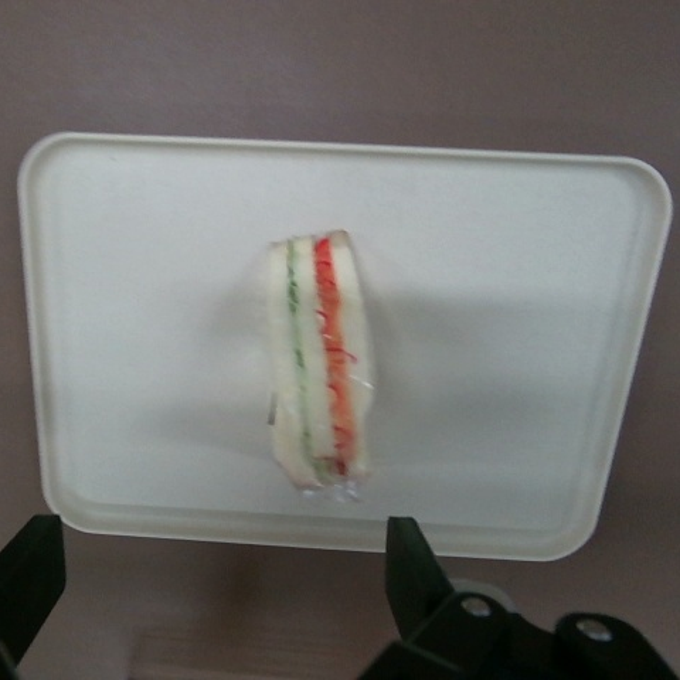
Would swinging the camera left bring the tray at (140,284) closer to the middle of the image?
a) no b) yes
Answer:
b) yes
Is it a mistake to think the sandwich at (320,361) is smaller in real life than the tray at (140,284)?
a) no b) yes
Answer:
a) no
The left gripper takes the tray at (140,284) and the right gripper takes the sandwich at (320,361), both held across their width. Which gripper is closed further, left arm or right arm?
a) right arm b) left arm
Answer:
a) right arm
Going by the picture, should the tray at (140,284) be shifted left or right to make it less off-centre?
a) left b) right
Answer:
b) right
